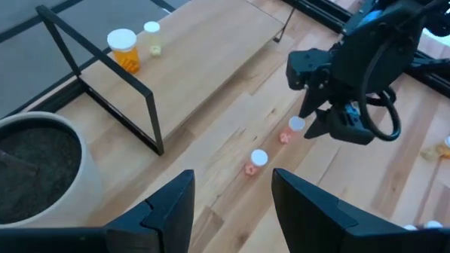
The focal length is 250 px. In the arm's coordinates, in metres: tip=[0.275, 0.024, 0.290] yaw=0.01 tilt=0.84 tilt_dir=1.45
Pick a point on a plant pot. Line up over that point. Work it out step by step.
Plant pot: pixel (20, 166)
Where the gripper would land: (190, 240)
Offset right in the picture ≈ -0.193 m
Offset up in the picture ≈ 0.060 m
Picture right, in the arm's axes = (cos(yaw), sin(yaw)) = (cos(0.01), sin(0.01)) = (1.000, 0.010)
Picture up, in the arm's axes = (-sin(yaw), cos(yaw)) = (-0.010, 1.000)
Move = offset right × picture right + offset up × picture up = -0.193 × (1.000, 0.010) + 0.060 × (-0.010, 1.000) = (-0.194, 0.058) m
Target = tip + move = (0.275, 0.024) + (-0.194, 0.058) = (0.081, 0.082) m
Length of the move = √((-0.194)² + 0.058²) = 0.202 m
Lined up before the move (within 0.02 m)? 0.202 ≥ 0.02, so no
